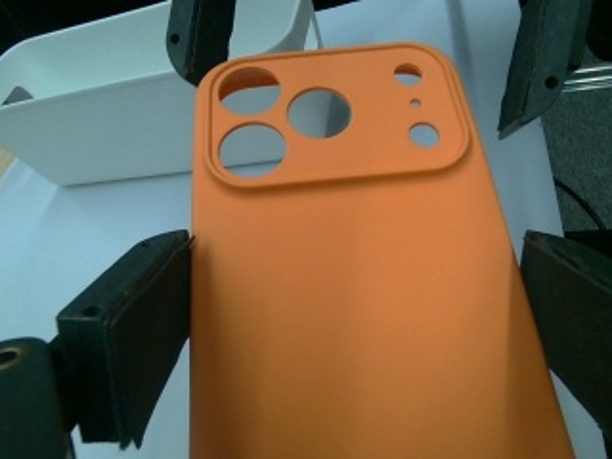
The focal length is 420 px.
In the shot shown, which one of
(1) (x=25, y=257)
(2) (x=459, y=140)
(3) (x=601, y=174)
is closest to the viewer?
(2) (x=459, y=140)

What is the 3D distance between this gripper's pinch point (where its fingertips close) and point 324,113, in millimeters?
206

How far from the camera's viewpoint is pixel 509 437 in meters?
0.074

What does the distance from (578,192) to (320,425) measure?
987mm

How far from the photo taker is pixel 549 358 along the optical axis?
78 millimetres

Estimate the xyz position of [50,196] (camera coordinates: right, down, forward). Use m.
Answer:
(-0.237, -0.031, 0.386)

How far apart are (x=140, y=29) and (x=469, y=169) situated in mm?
324

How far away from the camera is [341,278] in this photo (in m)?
0.086

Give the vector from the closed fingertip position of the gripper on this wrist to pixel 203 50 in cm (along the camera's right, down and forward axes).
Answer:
(-4.2, -6.2, 1.3)

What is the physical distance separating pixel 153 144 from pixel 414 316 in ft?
0.906

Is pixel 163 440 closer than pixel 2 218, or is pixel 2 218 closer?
pixel 163 440

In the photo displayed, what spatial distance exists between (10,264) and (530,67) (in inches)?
15.55

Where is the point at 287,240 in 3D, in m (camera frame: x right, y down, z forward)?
(-0.004, 0.002, 0.089)

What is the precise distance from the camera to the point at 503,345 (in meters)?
0.080

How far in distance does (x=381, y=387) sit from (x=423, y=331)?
14 millimetres

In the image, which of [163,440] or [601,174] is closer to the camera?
[163,440]

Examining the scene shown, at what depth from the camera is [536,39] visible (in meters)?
0.105

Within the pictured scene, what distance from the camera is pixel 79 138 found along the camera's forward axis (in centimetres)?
31.5

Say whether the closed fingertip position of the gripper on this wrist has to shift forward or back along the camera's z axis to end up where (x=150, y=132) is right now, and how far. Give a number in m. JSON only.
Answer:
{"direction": "forward", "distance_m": 0.186}

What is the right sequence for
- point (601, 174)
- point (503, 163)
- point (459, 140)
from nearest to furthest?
point (459, 140) < point (503, 163) < point (601, 174)

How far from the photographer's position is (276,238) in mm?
89

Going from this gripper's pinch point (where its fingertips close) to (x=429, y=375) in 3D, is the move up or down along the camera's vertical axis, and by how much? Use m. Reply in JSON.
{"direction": "down", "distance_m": 0.020}

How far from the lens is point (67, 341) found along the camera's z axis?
61mm

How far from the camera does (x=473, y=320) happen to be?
0.268 ft

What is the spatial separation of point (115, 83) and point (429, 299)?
0.833 ft

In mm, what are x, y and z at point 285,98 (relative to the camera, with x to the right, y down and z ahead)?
(-5, -33, 104)

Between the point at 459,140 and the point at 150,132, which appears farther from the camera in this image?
the point at 150,132
